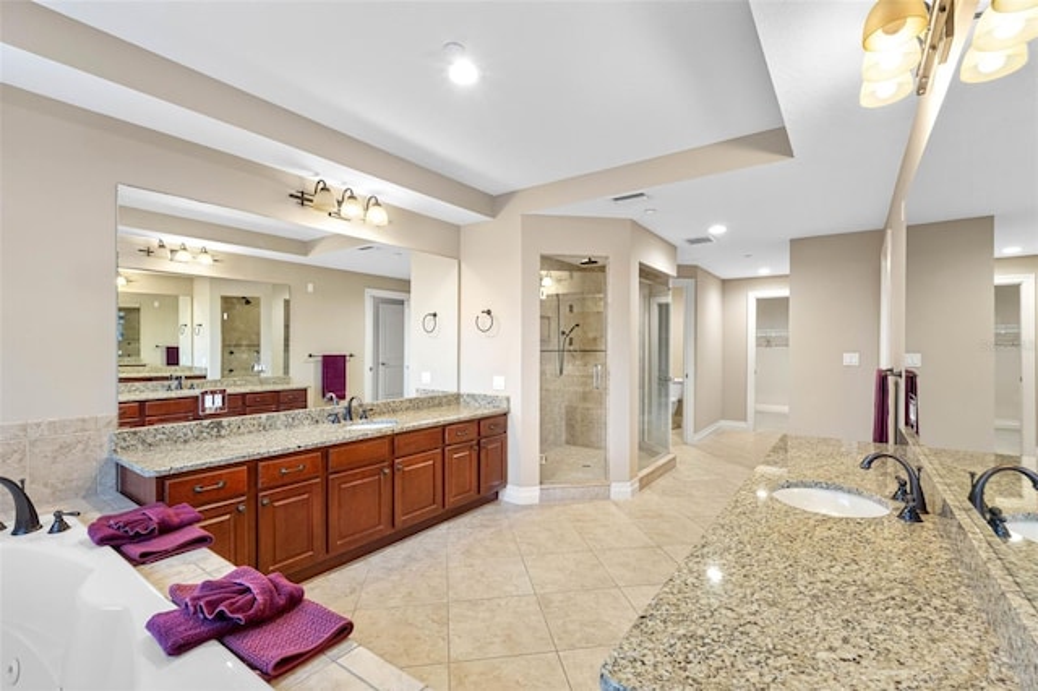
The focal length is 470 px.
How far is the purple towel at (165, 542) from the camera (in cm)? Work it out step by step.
Endpoints: (124, 557), (210, 533)
Physical size ~ 32.1 cm
Apparent size = sqrt((210 - 124)**2 + (557 - 533)**2) = 89 px
Distance from the camera = focal length * physical size / apparent size = 470 * 32.1 / 89 = 169.5 cm
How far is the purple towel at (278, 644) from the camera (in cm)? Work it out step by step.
Endpoints: (242, 662), (343, 616)
Physical size ~ 27.3 cm
Apparent size = sqrt((343 - 242)**2 + (662 - 616)**2) = 111 px
Distance from the camera = focal length * physical size / apparent size = 470 * 27.3 / 111 = 115.6 cm
